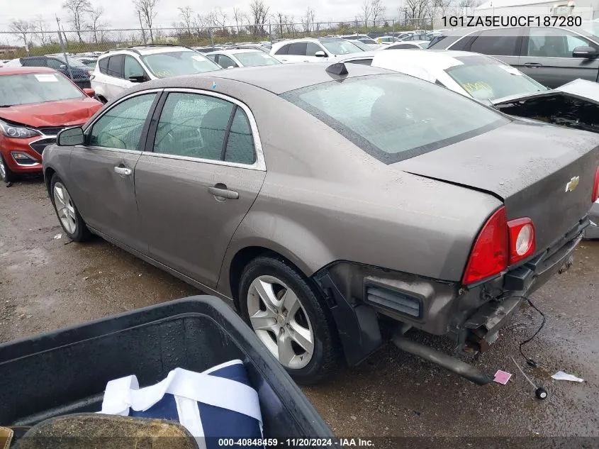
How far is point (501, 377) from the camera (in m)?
2.625
